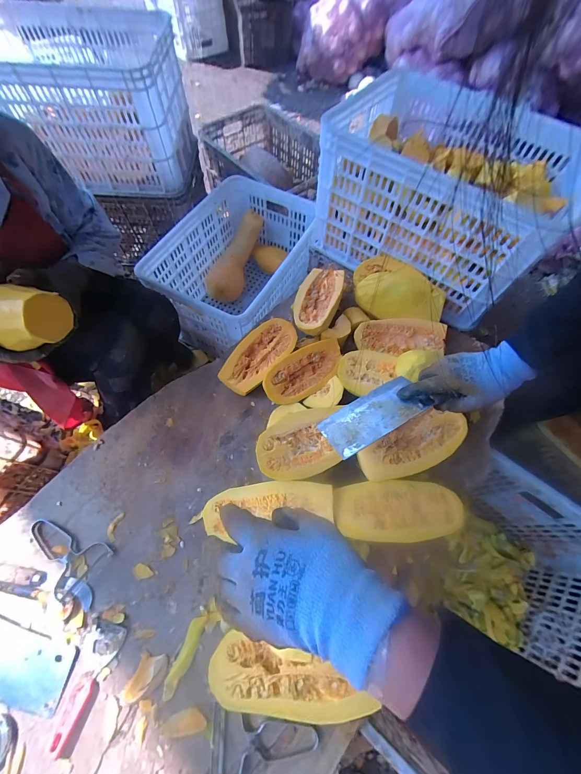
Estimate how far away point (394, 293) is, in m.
0.669
